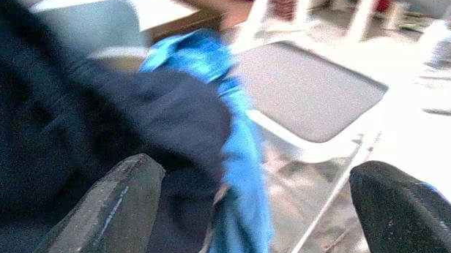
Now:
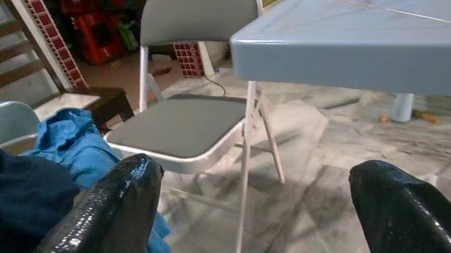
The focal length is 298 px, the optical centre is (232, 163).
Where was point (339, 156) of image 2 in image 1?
[430, 176]
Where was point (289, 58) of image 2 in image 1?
out of view
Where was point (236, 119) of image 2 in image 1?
[363, 107]
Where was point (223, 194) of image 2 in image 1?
[288, 173]
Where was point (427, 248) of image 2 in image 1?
on the gripper
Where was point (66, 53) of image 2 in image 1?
out of view
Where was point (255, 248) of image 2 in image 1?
[311, 249]
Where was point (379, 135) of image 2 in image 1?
out of view
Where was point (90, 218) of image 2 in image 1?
on the gripper
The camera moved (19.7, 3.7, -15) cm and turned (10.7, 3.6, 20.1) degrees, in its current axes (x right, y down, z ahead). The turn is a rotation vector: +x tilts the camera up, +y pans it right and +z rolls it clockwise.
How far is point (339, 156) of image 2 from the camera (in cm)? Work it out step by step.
Match in image 1: (430, 176)
Lens distortion: small
With the camera's turn undone = (430, 176) rotated by (-10.7, -3.6, -20.1) degrees = (407, 166)
Disparity in x = 407 − 339 = 68 px
Pixels from centre = 407 − 232 = 175 px
Depth = (focal length × move right − pixels from centre × move ahead) / disparity = (298 × 19.7 − 175 × (-15)) / 68 = (5870.6 − (-2625)) / 68 = 8495.6 / 68 = 124.9 cm
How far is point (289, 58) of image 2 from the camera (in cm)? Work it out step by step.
Match in image 1: out of view, so can't triangulate
Estimated depth ≈ 29.2 cm
